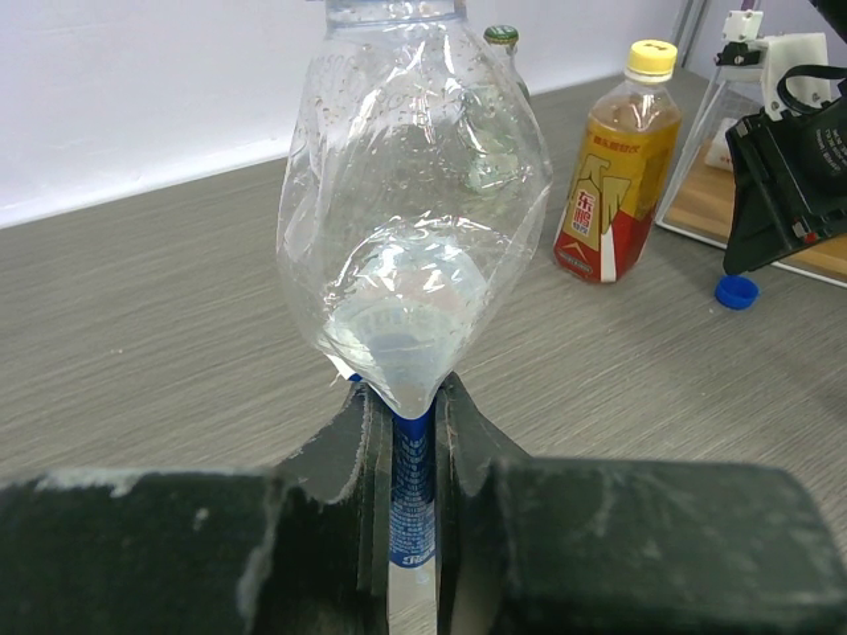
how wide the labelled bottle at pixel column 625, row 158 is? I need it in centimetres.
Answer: That'd be about 6.6 centimetres.
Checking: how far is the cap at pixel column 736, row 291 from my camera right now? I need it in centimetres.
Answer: 42.9 centimetres from the camera.
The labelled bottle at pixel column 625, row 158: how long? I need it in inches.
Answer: It's 7.2 inches long.
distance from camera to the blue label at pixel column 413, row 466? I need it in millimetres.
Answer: The camera is 119 millimetres from the blue label at pixel column 413, row 466.
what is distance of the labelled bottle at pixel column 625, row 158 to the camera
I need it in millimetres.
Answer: It's 367 millimetres away.
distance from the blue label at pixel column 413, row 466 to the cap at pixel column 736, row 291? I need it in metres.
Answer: 0.410 metres
